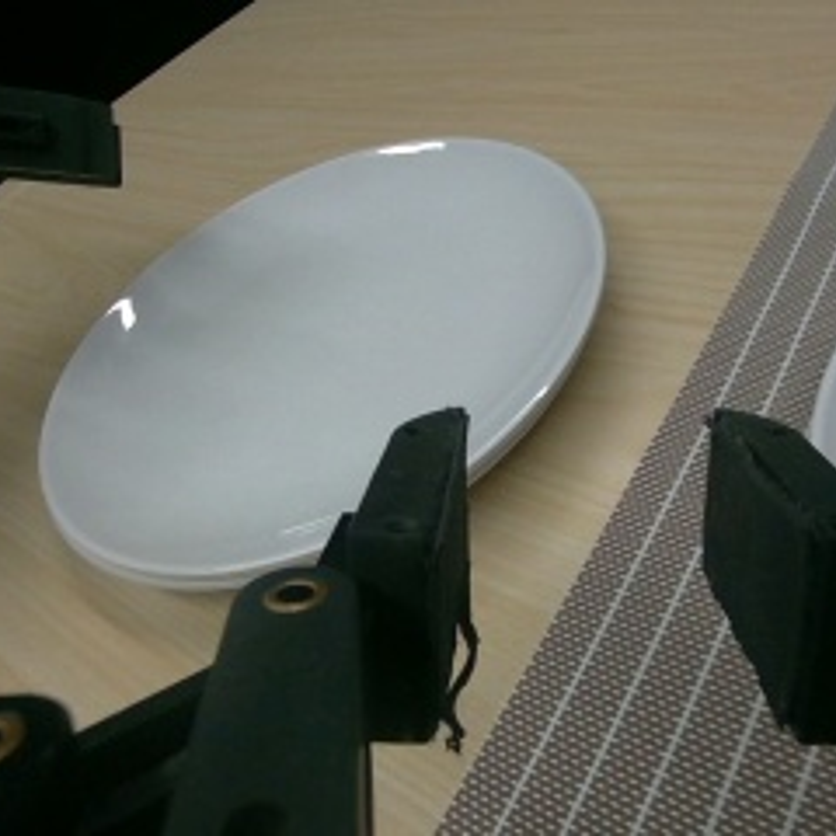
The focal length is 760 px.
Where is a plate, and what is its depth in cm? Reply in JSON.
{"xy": [377, 297], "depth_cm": 29.0}
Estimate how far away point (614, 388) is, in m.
0.232
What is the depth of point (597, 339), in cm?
24.8
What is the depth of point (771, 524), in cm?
7.5
